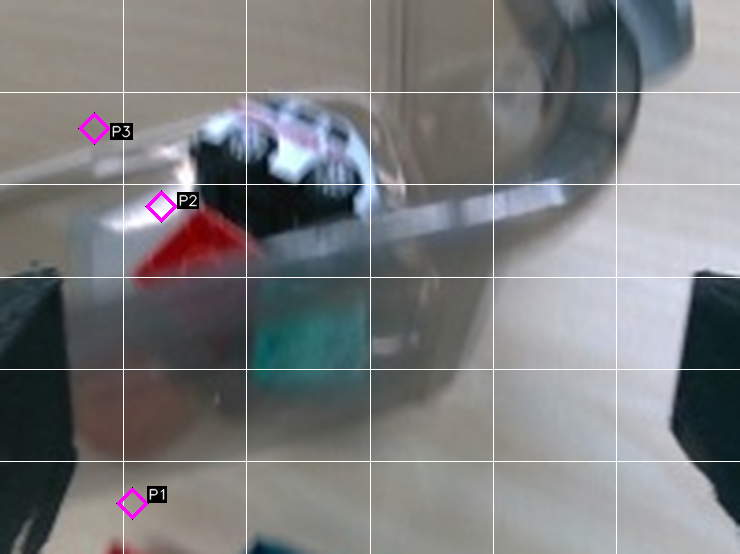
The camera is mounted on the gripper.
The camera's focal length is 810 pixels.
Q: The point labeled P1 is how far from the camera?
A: 9.3 in
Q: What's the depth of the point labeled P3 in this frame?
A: 11.9 in
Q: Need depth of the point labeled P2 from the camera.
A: 11.1 in
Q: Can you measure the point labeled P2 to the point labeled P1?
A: 4.1 in
